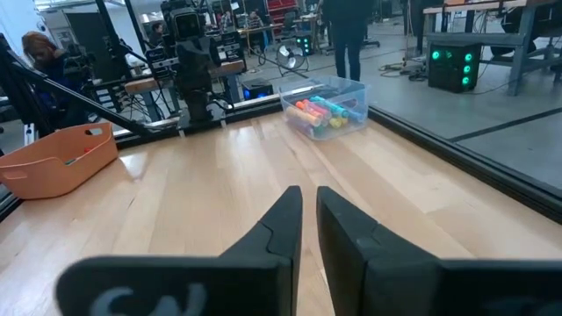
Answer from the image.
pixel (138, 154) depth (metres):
0.67
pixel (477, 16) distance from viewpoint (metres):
3.30
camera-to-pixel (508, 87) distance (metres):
3.01
